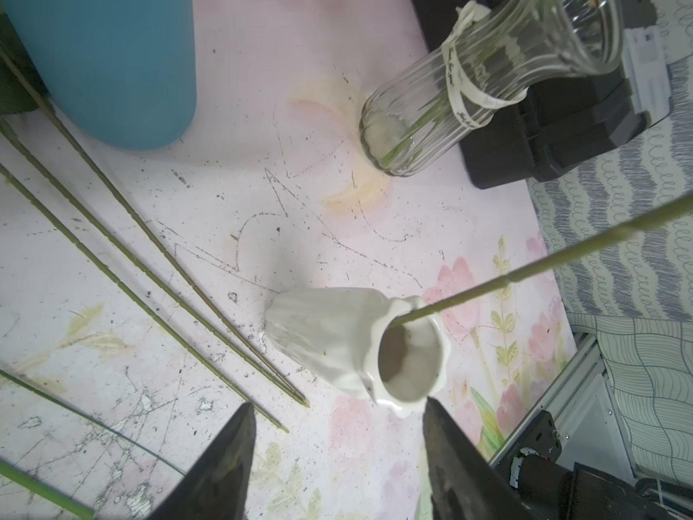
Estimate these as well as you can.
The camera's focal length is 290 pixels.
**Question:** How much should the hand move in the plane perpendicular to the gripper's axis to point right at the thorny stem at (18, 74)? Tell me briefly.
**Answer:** Shift 221 mm to the left and 100 mm up.

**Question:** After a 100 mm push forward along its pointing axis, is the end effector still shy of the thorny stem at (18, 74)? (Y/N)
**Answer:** Y.

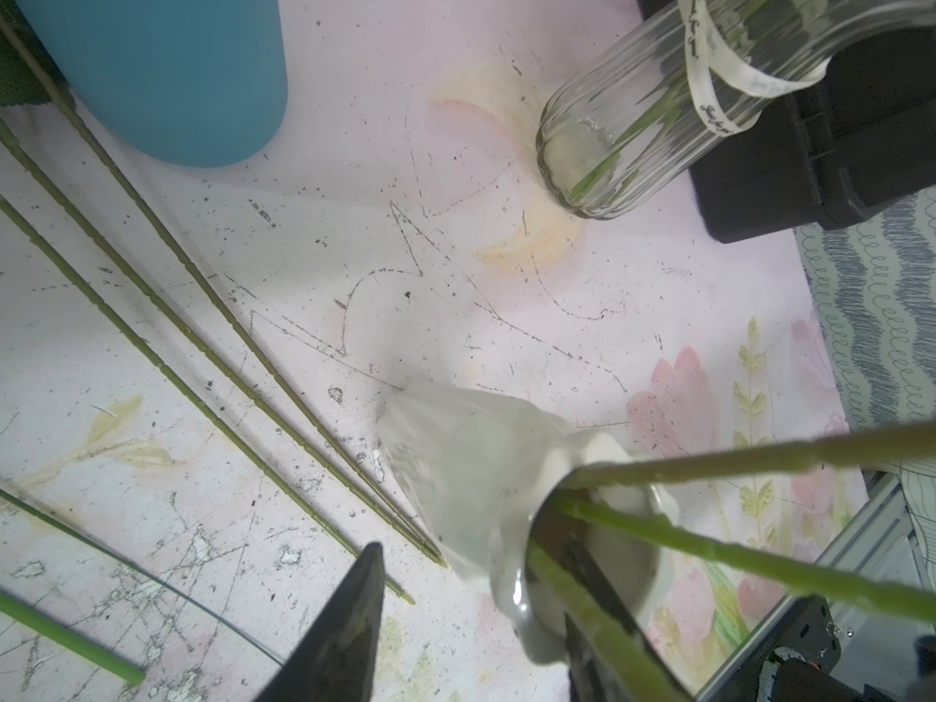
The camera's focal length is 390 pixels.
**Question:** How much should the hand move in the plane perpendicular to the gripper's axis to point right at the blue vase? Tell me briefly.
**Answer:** Shift 117 mm to the left and 108 mm up.

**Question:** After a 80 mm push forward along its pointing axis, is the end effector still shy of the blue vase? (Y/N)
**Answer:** Y.

